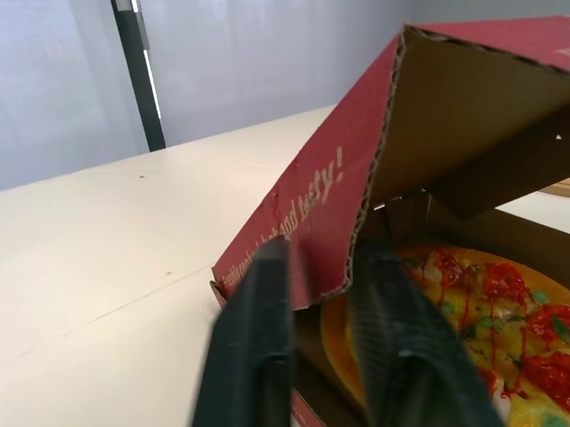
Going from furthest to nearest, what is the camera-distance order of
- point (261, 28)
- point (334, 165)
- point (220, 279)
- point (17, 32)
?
point (261, 28) > point (17, 32) > point (220, 279) > point (334, 165)

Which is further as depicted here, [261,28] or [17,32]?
[261,28]

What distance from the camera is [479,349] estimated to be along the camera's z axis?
0.190m

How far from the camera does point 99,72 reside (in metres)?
0.731

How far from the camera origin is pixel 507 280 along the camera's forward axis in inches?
8.43

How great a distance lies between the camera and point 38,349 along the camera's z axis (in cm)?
24.8

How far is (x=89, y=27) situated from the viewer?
2.255 feet

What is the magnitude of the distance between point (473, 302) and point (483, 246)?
75mm

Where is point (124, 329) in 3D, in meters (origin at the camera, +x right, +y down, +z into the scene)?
(-0.119, 0.085, 0.259)

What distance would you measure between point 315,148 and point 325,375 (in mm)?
157

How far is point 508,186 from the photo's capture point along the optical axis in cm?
22.9

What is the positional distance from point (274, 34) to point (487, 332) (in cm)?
96.6

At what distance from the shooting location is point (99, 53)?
0.714m

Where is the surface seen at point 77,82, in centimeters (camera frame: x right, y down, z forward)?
(-42.6, -27.1, 71.4)

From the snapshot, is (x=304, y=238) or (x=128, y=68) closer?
(x=304, y=238)

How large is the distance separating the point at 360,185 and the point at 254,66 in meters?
0.990

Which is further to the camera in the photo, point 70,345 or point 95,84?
point 95,84

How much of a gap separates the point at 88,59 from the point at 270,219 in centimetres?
77.0

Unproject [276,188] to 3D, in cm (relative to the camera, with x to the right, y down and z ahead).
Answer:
(-0.3, -0.9, 11.9)

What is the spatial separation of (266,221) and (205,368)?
0.243 ft

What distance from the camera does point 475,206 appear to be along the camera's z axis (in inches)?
9.91

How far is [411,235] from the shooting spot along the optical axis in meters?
0.291

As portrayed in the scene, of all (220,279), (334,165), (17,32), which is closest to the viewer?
(334,165)
